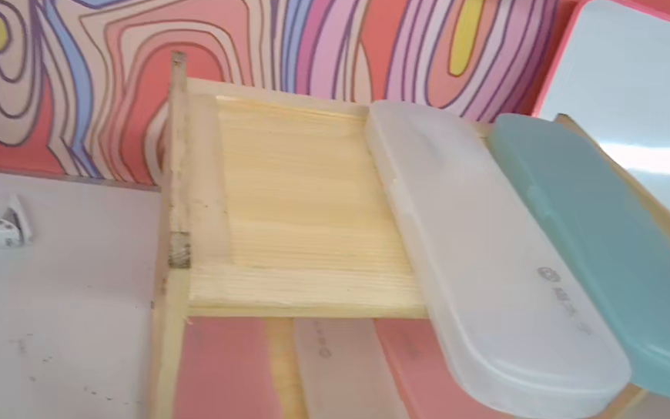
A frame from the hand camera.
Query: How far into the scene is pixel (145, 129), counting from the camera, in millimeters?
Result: It's 578 millimeters away.
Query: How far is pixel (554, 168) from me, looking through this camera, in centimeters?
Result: Somewhere near 33.8 centimeters.
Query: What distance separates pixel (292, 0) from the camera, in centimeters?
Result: Looks like 53.6 centimeters.
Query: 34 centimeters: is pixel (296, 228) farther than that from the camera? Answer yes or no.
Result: no
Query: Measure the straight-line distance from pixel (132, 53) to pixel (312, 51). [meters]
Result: Somewhere around 0.190 meters.
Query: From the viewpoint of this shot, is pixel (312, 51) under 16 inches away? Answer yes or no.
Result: no
